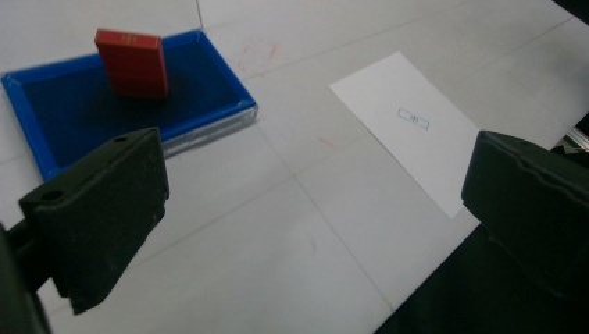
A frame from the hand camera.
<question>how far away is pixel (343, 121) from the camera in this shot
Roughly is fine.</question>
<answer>Depth: 249 millimeters.</answer>
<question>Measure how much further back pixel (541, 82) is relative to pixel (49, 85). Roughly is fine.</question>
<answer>Roughly 166 millimeters farther from the camera.</answer>
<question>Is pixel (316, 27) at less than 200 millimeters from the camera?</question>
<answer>nope</answer>
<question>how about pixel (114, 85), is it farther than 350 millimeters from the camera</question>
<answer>nope</answer>
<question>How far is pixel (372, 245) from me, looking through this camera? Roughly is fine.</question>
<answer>I'd estimate 202 millimeters.</answer>
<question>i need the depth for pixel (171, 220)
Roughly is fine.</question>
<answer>178 millimeters or so.</answer>
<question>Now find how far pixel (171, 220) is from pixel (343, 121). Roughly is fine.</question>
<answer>Somewhere around 151 millimeters.</answer>
